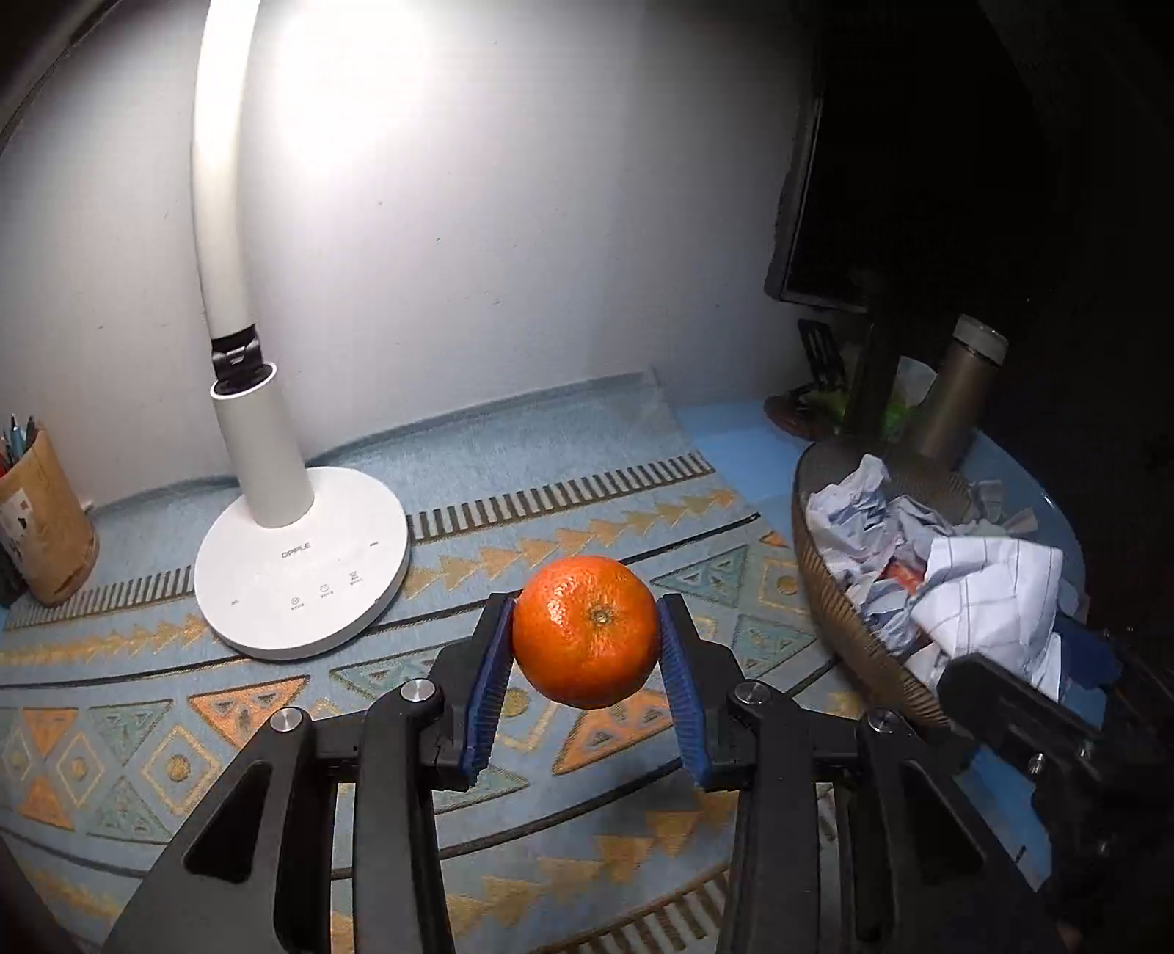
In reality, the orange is 1.4 inches wide.
